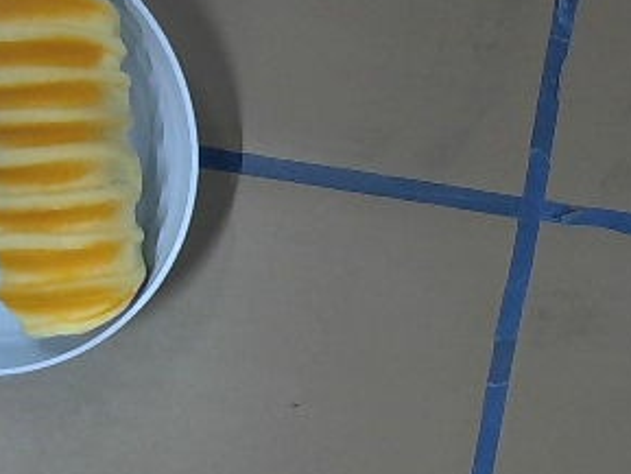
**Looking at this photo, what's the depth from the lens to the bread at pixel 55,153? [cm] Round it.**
About 43cm.

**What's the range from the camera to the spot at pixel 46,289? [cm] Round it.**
About 44cm.

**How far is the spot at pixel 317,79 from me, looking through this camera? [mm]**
About 462mm.

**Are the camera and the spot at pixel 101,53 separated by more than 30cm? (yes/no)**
Yes.

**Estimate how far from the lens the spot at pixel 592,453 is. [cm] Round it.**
About 47cm.

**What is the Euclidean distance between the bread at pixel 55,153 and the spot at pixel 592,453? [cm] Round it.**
About 28cm.

